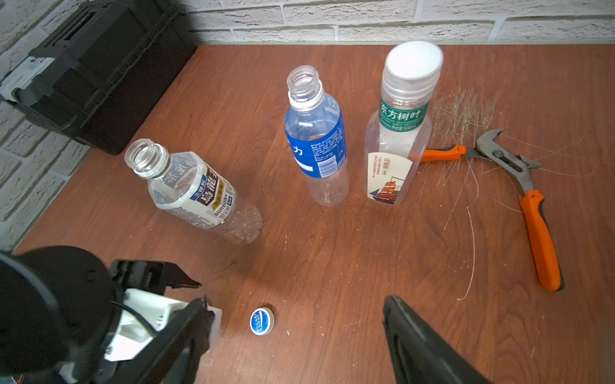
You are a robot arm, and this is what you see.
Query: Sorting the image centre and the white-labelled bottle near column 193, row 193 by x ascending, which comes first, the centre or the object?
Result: the object
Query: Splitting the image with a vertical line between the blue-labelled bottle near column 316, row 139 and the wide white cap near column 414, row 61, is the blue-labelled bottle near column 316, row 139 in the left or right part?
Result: left
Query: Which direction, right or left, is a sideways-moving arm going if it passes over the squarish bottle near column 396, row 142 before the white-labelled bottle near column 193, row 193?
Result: left
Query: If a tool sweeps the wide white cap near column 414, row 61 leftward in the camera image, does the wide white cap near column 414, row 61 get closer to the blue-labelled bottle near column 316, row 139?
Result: yes
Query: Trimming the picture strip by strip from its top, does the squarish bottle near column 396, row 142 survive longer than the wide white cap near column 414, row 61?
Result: yes
